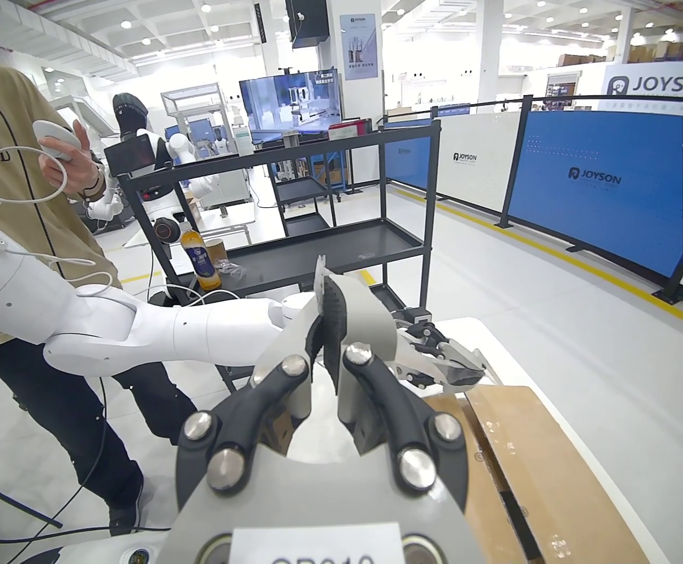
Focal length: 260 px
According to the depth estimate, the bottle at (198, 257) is 0.7 m from the camera.
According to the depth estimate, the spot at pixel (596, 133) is 1.5 m from the camera.
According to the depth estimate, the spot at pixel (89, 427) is 0.6 m from the camera.
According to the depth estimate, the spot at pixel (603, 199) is 1.6 m from the camera.
